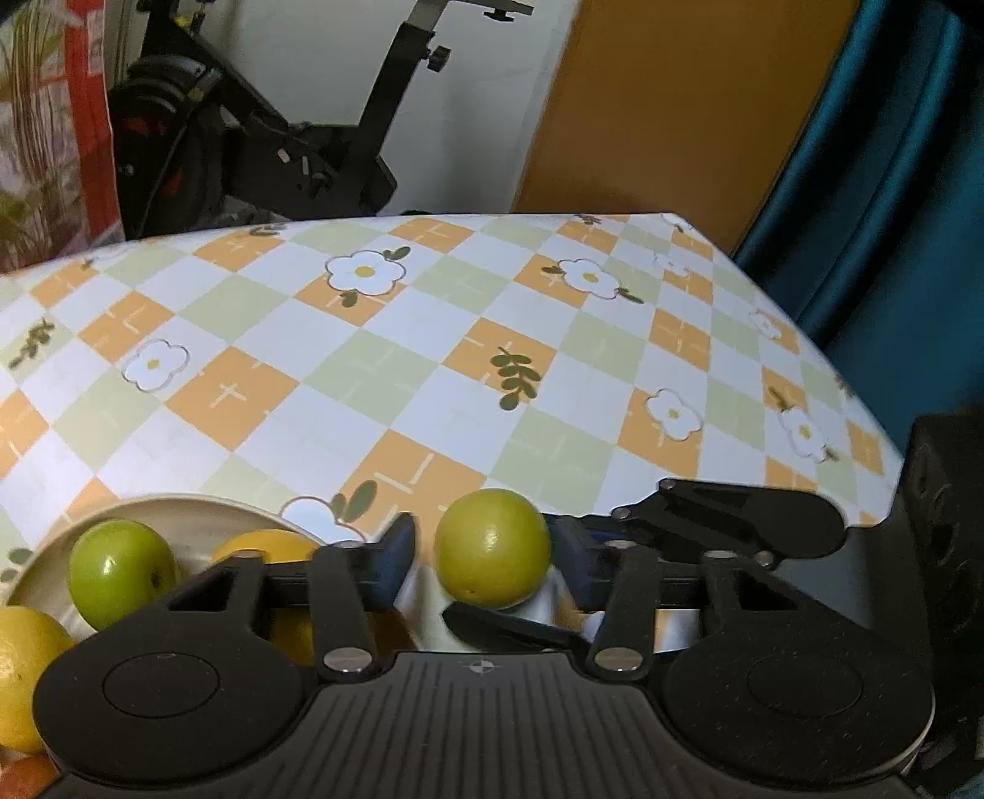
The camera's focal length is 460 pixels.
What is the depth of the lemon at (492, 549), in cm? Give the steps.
Actual span ≈ 4.2 cm
Edge pixels: (492, 488), (492, 607)
Apparent span = 607 - 488 = 119 px
Depth = focal length × actual span / apparent span = 460 × 4.2 / 119 = 16.2 cm
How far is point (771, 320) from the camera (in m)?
0.412
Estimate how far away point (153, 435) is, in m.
0.188
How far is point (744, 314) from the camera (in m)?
0.400
